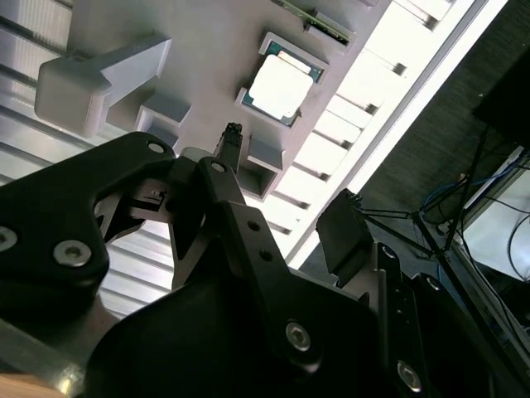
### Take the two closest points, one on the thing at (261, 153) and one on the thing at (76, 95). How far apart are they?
~9.3 centimeters

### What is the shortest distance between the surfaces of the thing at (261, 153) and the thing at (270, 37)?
~7.3 centimeters

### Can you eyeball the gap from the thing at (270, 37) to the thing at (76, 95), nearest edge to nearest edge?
~7.1 centimeters

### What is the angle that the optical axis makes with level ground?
~56°

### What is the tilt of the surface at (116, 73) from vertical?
~2°

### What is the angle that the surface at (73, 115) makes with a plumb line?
~88°

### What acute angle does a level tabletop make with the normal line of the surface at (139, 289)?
~90°

